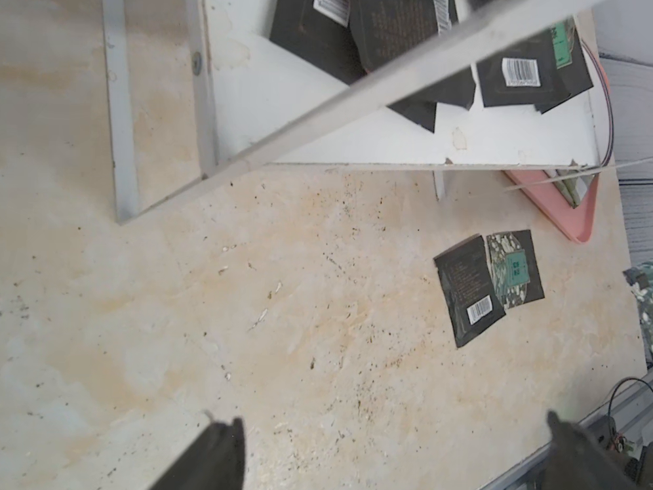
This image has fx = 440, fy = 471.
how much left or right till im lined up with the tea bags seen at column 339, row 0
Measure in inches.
Left 0.6 in
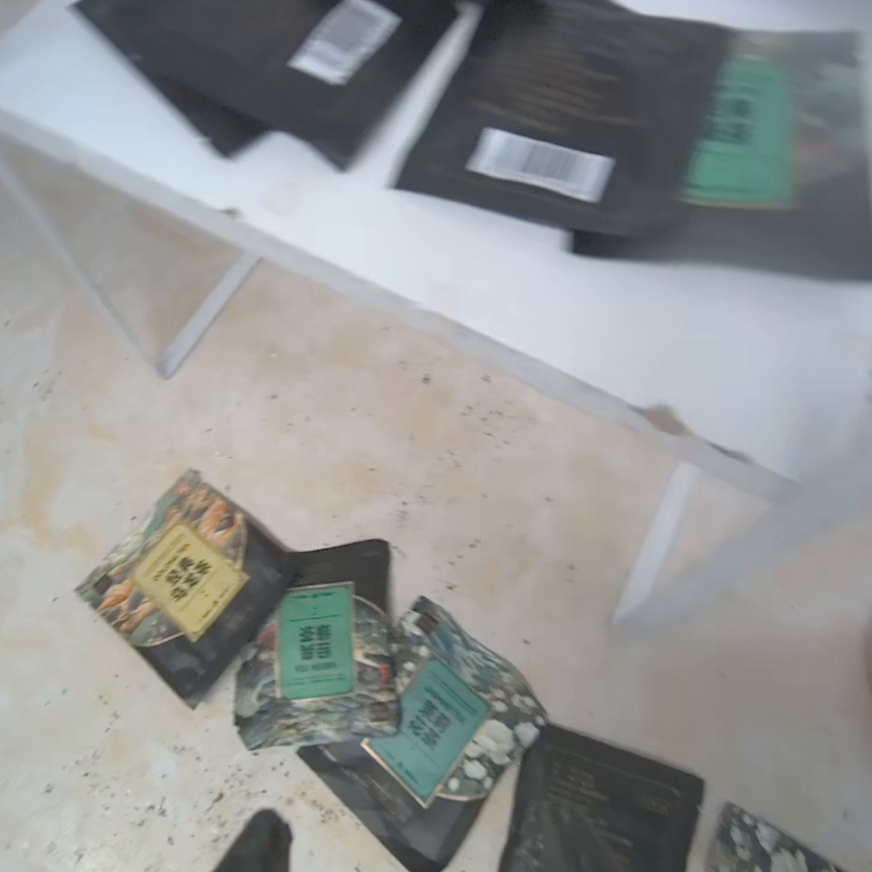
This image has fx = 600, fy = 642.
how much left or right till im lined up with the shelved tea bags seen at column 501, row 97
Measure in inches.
Right 0.9 in
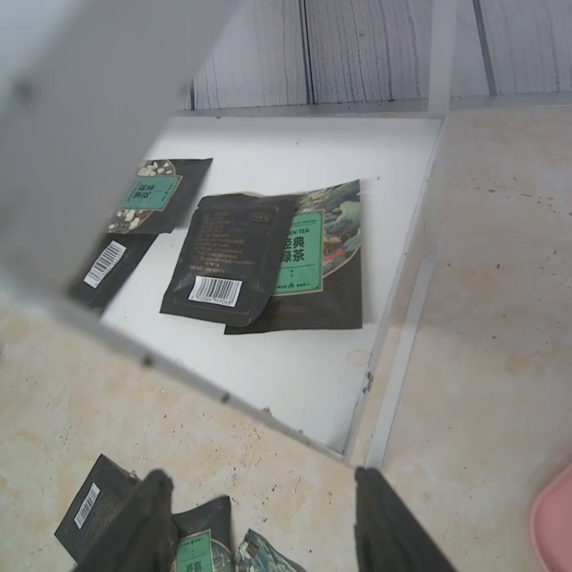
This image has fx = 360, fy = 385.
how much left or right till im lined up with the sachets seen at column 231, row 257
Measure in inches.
Left 0.9 in
